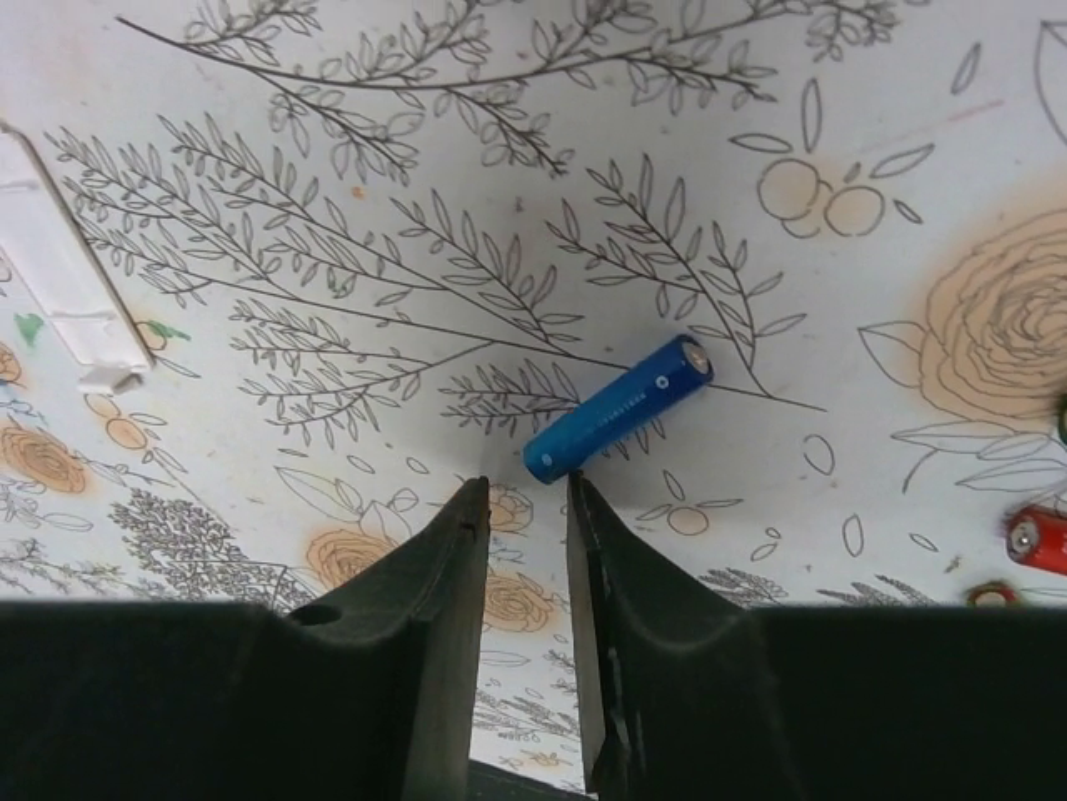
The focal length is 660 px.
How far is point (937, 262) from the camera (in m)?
0.101
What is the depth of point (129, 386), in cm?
16.0
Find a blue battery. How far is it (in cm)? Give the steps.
Position in the image: (676, 371)
Endpoints: (602, 388), (631, 432)
Size in pixels = √((631 - 602)² + (432 - 388)²) = 53 px
True size ≈ 1.0 cm
Depth = focal length × true size / size in pixels = 660 × 1.0 / 53 = 12.5 cm
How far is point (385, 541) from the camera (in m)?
0.181
